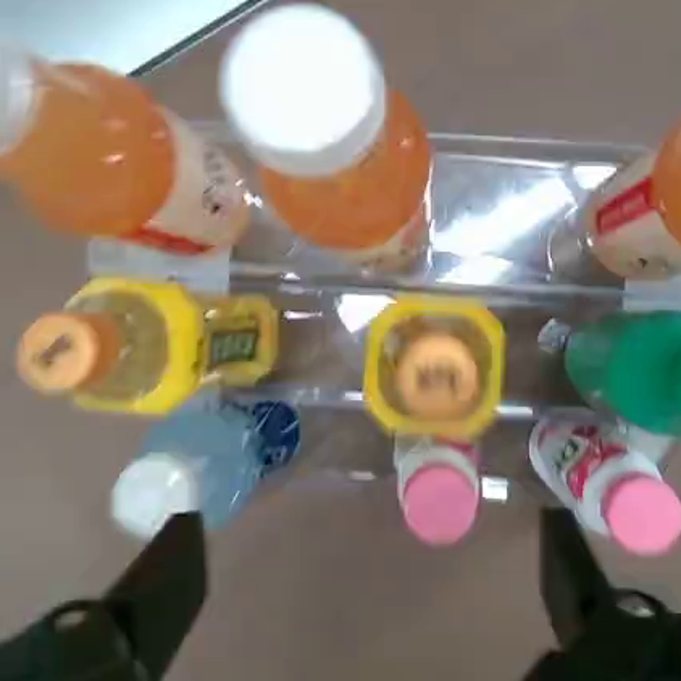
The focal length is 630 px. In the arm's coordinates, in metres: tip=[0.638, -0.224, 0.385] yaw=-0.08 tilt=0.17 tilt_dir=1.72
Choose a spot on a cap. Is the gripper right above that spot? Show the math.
Cap: pixel (300, 75)
Going straight down, the gripper lands at: (421, 387)
Gap right in the picture ~ -0.017 m
Gap up in the picture ~ 0.109 m
Picture right, in the arm's axes = (cos(yaw), sin(yaw)) = (cos(-0.08), sin(-0.08)) = (0.997, -0.080)
Picture up, in the arm's axes = (-sin(yaw), cos(yaw)) = (0.080, 0.997)
Move = gap right * picture right + gap up * picture up = -0.017 * (0.997, -0.080) + 0.109 * (0.080, 0.997) = (-0.008, 0.110) m
Goal = tip + move = (0.638, -0.224) + (-0.008, 0.110) = (0.630, -0.114) m
Length of the move = sqrt((-0.008)**2 + 0.110**2) = 0.110 m
Lined up (within 0.02 m)? 0.110 >= 0.02, so no
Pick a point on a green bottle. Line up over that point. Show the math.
Green bottle: pixel (662, 368)
Going straight down, the gripper lands at: (421, 387)
Gap right in the picture ~ 0.119 m
Gap up in the picture ~ 0.029 m
Picture right, in the arm's axes = (cos(yaw), sin(yaw)) = (cos(-0.08), sin(-0.08)) = (0.997, -0.080)
Picture up, in the arm's axes = (-sin(yaw), cos(yaw)) = (0.080, 0.997)
Move = gap right * picture right + gap up * picture up = 0.119 * (0.997, -0.080) + 0.029 * (0.080, 0.997) = (0.121, 0.019) m
Goal = tip + move = (0.638, -0.224) + (0.121, 0.019) = (0.759, -0.205) m
Length of the move = sqrt(0.121**2 + 0.019**2) = 0.122 m
Lined up before the move (within 0.02 m)? 0.122 >= 0.02, so no
